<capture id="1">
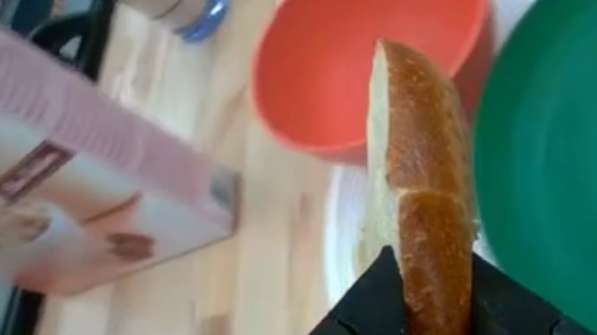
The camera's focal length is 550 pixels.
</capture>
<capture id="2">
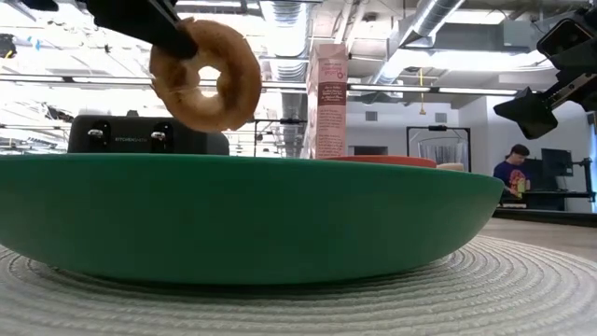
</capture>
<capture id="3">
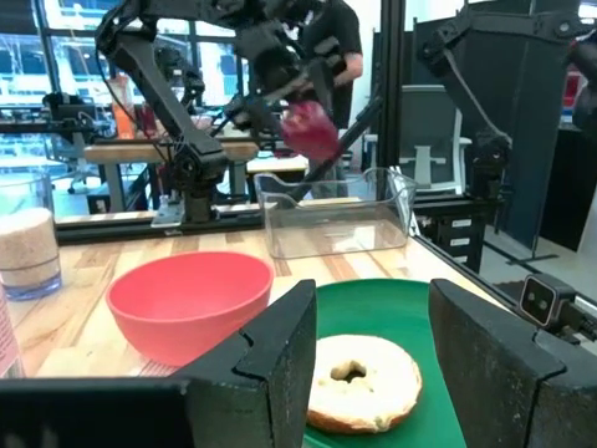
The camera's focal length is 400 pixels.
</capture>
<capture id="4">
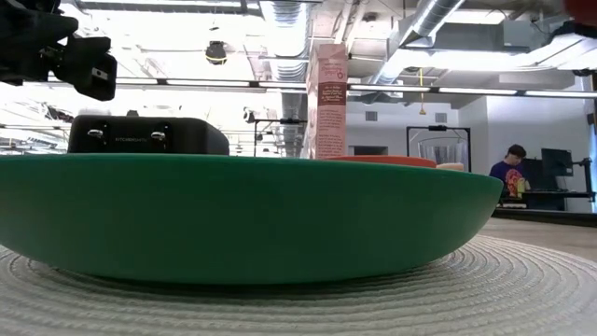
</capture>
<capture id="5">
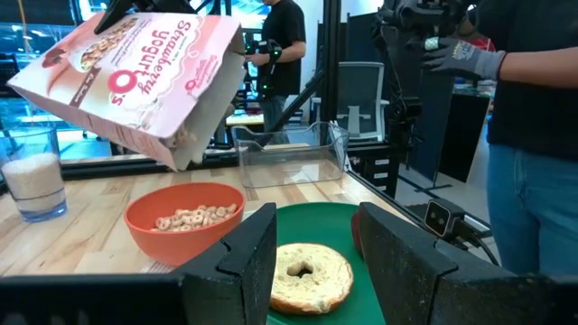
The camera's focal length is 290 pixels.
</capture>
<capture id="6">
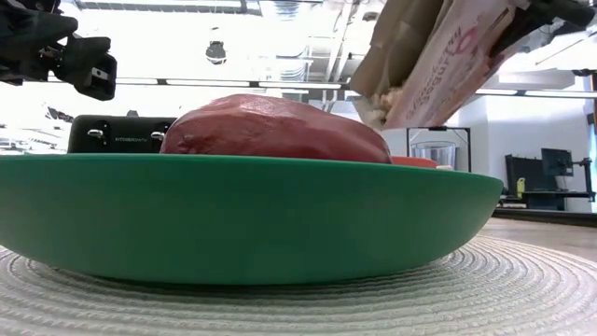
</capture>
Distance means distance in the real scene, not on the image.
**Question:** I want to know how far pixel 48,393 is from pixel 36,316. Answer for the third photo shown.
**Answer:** 0.547 metres

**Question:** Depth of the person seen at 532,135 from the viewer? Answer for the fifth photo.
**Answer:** 0.699 metres

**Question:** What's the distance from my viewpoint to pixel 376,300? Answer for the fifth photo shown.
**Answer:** 0.311 metres

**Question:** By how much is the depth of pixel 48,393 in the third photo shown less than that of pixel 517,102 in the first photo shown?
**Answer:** 0.239 metres

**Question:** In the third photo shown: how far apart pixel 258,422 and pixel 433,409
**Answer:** 0.299 metres

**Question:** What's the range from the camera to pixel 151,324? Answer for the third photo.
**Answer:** 0.330 metres

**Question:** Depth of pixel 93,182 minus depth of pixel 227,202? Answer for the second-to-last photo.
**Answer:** 0.212 metres

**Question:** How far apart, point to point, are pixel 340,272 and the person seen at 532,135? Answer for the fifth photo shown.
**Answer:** 0.675 metres

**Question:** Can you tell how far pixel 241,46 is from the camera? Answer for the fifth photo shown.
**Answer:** 0.414 metres

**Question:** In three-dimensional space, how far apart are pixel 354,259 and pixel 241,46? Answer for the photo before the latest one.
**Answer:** 0.332 metres

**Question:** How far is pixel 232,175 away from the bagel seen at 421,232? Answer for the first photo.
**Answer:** 0.343 metres

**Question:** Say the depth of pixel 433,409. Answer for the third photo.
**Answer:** 0.306 metres

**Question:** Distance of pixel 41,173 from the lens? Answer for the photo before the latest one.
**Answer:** 0.467 metres

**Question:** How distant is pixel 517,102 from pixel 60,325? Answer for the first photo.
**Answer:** 0.410 metres

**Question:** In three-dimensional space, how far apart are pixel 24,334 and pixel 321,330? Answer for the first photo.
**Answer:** 0.502 metres

